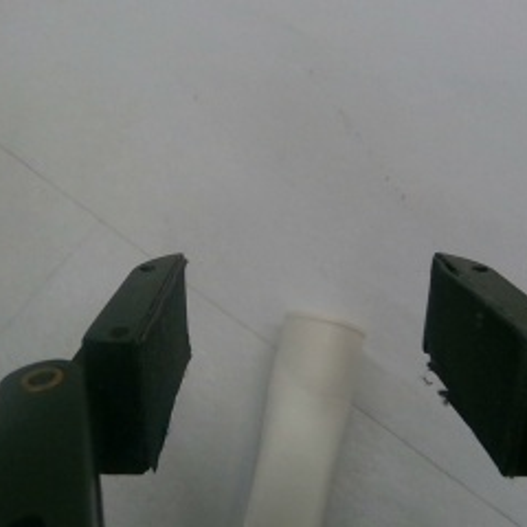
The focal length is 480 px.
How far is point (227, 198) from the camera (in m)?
0.169
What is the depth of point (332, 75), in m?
0.185
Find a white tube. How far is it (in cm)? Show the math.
Location: (319, 352)
Edges: (265, 418), (341, 433)
Size in the image = √((341 − 265)² + (433 − 418)²) = 77 px
Real size ≈ 2.1 cm
Depth = focal length × real size ÷ size in the image = 480 × 2.1 ÷ 77 = 13.1 cm
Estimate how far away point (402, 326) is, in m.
0.155
